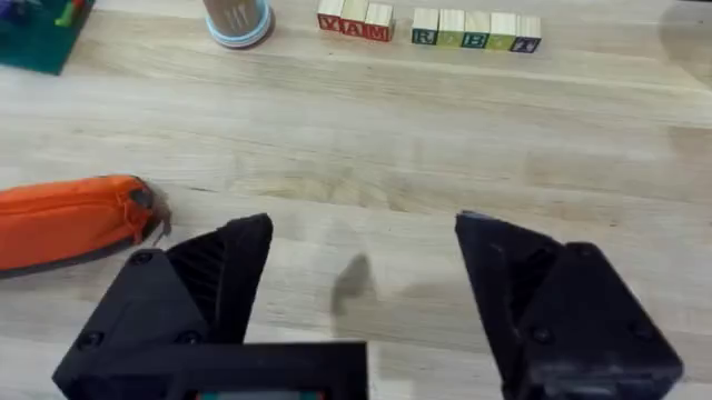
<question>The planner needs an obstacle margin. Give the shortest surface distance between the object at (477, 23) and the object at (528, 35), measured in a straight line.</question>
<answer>~30 mm</answer>
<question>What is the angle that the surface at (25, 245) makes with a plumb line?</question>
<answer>~26 deg</answer>
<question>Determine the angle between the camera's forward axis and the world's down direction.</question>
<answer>~16 deg</answer>
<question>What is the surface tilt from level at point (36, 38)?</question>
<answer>~2 deg</answer>
